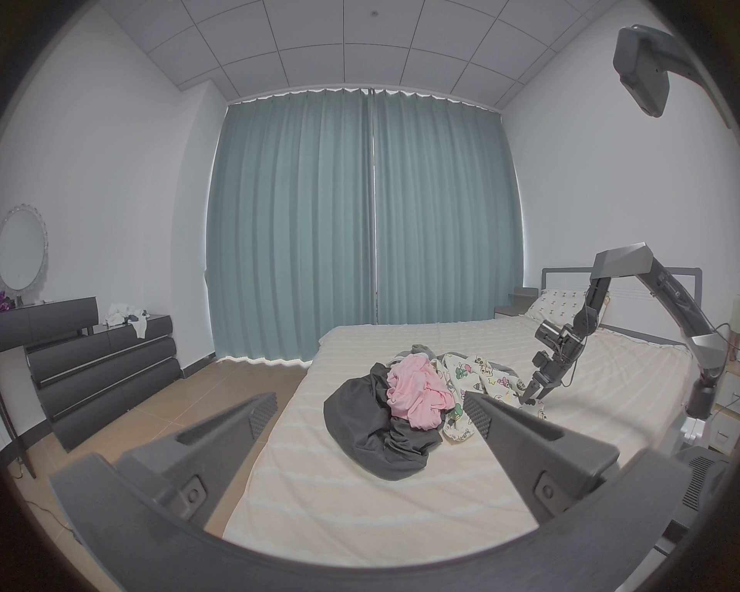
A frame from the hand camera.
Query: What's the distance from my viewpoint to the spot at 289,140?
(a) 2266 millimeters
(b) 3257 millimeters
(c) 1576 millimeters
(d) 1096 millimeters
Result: c
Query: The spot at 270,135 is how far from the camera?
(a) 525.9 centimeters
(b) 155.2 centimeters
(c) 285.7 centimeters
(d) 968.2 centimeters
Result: b
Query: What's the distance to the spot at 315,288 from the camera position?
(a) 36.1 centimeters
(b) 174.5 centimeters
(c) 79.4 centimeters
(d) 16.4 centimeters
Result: b
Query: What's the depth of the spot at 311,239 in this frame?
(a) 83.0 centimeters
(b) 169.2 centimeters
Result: b
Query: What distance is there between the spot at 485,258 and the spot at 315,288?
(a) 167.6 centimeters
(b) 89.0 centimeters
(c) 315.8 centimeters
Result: a
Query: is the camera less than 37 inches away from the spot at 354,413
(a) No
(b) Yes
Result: b
